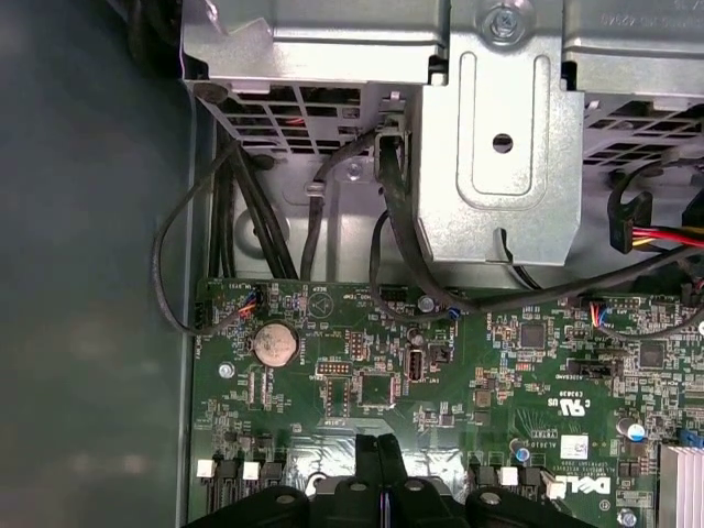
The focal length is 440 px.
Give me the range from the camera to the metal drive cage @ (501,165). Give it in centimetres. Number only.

12.7

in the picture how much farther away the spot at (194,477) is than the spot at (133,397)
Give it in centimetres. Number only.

4.7

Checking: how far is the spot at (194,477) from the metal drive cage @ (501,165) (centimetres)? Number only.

19.3

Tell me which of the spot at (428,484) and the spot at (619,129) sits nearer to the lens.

spot at (428,484)

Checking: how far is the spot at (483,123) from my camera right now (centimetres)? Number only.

12.8

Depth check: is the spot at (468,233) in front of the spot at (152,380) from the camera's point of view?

Yes

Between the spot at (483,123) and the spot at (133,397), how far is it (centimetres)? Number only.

15.2

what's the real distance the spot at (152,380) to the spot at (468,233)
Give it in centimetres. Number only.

13.4

